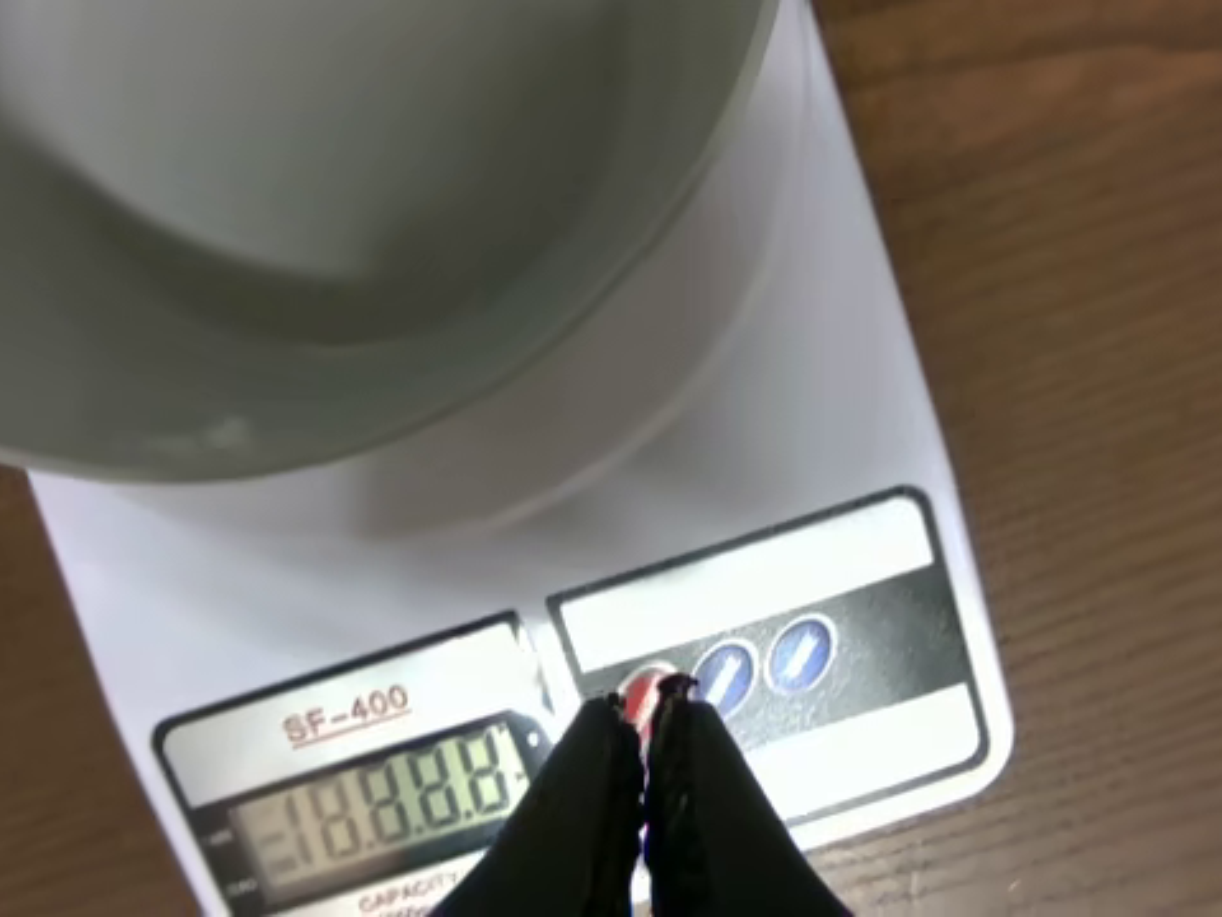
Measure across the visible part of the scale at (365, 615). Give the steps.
True size ≈ 14.9 cm
Edge pixels: (96, 660), (922, 384)
Size in pixels = √((922 - 96)² + (660 - 384)²) = 871 px
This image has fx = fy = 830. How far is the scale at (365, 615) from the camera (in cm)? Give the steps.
Distance = focal length × true size / size in pixels = 830 × 14.9 / 871 = 14.2 cm
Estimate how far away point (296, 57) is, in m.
0.121
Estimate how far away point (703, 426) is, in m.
0.139
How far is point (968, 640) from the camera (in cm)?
14.6
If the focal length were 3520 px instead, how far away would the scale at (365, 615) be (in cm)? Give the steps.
Distance = focal length × true size / size in pixels = 3520 × 14.9 / 871 = 60.2 cm
